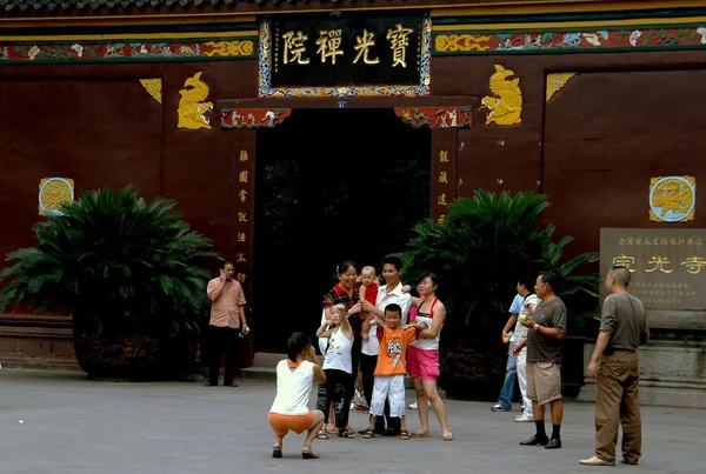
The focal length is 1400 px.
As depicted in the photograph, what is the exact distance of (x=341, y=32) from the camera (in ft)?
64.6

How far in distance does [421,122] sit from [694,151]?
144 inches

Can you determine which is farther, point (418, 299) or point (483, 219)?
point (483, 219)

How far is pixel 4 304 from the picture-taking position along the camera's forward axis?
18375 millimetres

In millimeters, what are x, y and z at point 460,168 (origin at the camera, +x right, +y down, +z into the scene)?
(1463, -927, 19062)

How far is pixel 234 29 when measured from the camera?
2011cm

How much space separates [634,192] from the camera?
59.9 feet

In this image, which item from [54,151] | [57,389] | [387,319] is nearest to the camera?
[387,319]

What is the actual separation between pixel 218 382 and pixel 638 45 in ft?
23.5

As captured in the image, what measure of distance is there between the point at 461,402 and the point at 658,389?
2529mm

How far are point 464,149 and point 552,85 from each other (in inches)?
57.6

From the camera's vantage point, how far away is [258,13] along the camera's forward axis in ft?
65.2

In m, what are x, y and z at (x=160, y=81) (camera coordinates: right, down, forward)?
(-2.80, -2.26, 20.42)

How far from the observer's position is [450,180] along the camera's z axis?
19.1 meters

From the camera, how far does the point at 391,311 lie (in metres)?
12.9

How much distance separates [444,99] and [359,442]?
25.1ft

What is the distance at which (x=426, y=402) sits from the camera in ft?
43.0

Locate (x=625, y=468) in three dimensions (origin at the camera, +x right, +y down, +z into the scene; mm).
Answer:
(2158, 1837, 11117)

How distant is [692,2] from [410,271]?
5012 millimetres

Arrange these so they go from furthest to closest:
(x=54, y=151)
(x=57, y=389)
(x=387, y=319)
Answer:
(x=54, y=151) > (x=57, y=389) > (x=387, y=319)

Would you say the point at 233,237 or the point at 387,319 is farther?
the point at 233,237

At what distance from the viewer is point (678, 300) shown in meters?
17.8

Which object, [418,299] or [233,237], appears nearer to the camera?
[418,299]
